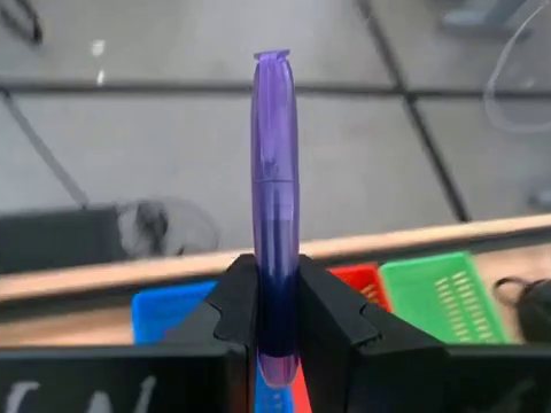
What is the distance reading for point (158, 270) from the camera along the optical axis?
35.0 centimetres

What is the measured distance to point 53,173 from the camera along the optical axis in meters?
1.224

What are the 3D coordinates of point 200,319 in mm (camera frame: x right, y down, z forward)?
(-14, 20, 66)

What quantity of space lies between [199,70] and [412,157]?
3.462 feet

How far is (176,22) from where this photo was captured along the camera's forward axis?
1.723 meters

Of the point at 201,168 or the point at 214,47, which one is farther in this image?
the point at 214,47

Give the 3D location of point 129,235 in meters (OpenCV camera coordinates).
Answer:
(-0.494, 0.098, 1.211)

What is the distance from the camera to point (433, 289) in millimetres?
440

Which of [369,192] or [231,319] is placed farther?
[369,192]

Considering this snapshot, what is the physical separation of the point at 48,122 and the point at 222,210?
0.722m

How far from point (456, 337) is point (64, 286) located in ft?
1.321

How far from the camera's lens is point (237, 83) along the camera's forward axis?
5.466ft

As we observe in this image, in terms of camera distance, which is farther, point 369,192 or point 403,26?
point 403,26

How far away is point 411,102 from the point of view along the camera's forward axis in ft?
6.442

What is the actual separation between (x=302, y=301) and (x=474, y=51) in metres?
2.745

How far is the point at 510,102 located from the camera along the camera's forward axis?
7.295 feet

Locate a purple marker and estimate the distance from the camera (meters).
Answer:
(274, 173), 0.093 meters

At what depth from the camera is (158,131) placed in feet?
4.676
